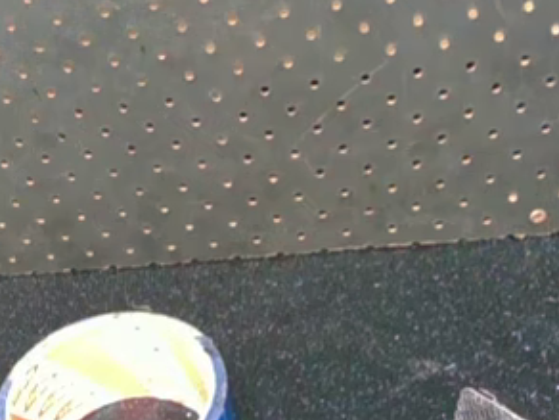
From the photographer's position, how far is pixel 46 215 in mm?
364

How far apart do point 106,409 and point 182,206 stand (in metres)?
0.126

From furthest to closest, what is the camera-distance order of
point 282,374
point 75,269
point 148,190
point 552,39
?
1. point 75,269
2. point 148,190
3. point 552,39
4. point 282,374

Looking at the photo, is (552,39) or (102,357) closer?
(102,357)

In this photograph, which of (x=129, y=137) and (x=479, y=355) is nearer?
(x=479, y=355)

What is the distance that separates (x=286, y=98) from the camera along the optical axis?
338 mm

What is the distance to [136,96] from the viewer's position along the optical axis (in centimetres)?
33.3

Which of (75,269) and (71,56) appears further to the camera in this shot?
(75,269)

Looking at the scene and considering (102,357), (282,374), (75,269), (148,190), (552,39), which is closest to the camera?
(102,357)

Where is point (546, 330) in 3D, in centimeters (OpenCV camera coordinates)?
(12.3, 5.7, 32.2)

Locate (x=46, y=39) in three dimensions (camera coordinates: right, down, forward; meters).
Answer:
(-0.122, -0.090, 0.315)

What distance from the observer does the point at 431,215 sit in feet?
1.228

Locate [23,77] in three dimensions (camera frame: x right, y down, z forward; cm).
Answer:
(-13.9, -7.3, 32.4)

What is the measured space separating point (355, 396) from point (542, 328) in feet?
0.322

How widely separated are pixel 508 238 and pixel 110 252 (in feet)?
0.760

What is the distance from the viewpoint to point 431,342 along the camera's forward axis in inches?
12.56

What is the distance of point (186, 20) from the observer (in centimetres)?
31.5

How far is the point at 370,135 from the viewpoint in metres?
0.350

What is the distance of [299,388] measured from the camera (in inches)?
11.75

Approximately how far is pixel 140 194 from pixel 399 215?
5.83 inches

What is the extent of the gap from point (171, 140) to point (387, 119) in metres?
0.116

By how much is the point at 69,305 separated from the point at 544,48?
0.936 feet

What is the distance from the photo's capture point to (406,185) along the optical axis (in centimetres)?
36.4
